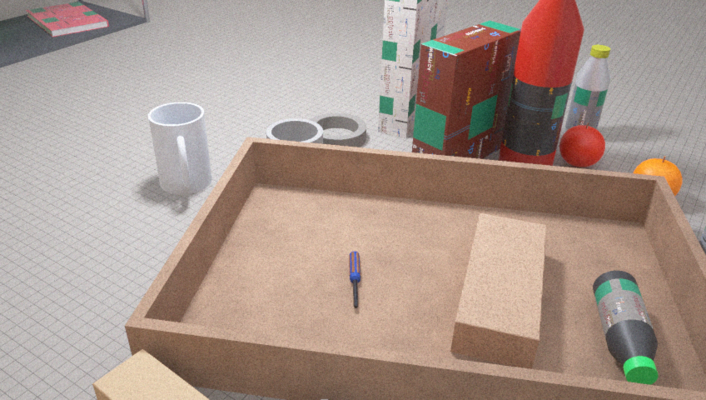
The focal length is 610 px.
- I want to know how far the mug at column 181, row 147 is from the camera.
- 85.3 cm.
- Between the screwdriver at column 355, row 274 and the bottle at column 627, row 325, what's closest to the camera?
- The bottle.
- Please identify which of pixel column 386, row 31 and pixel column 467, row 247 is nearest the camera.
- Pixel column 467, row 247.
